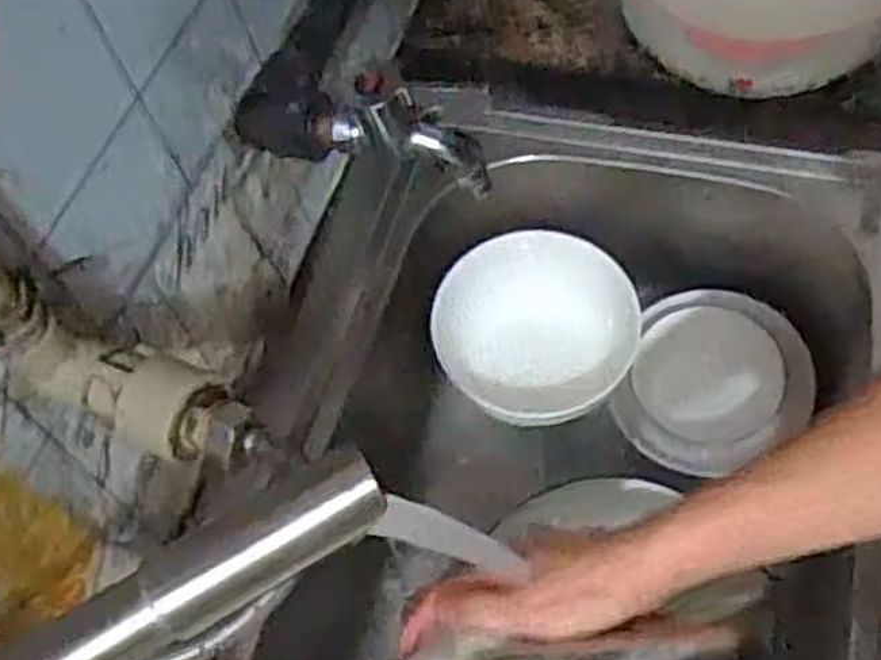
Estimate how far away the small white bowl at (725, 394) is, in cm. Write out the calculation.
Endpoints: (608, 399), (816, 398)
Real size ≈ 15.6 cm
Size in pixels = sqrt((816 - 608)^2 + (399 - 398)^2) = 208 px
Focal length ≈ 940 px
Depth = focal length * real size / size in pixels = 940 * 15.6 / 208 = 70.5 cm
